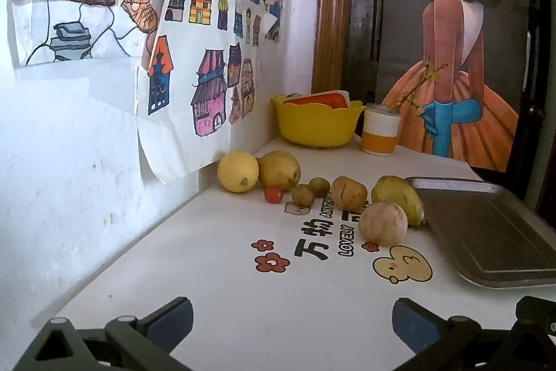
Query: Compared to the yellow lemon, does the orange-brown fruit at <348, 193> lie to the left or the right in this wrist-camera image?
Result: Right
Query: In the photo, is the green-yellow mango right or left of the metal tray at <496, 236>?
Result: Left
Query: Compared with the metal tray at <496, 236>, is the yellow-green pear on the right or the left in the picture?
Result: Left
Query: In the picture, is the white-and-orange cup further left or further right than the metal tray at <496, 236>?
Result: Left
